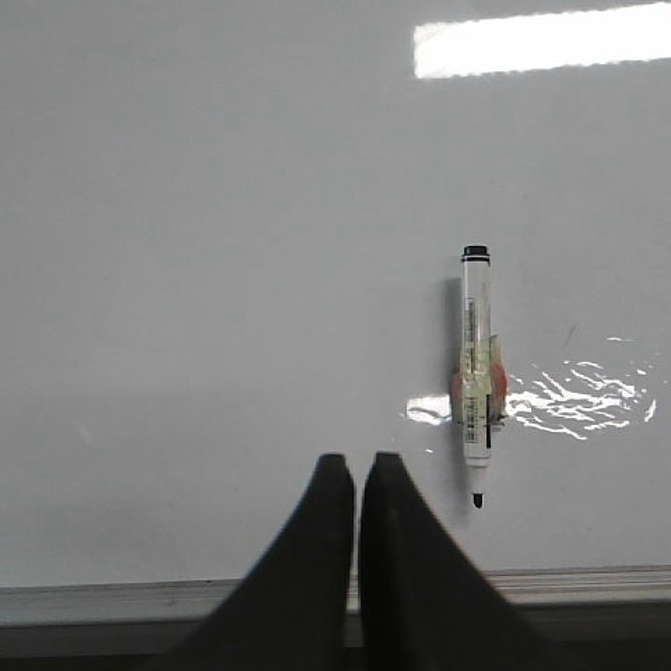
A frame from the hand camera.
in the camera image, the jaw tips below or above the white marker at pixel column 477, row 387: below
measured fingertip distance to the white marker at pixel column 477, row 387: 24.8cm
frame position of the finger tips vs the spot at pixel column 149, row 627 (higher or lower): higher
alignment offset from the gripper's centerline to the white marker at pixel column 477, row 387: right by 6.5cm and down by 9.2cm
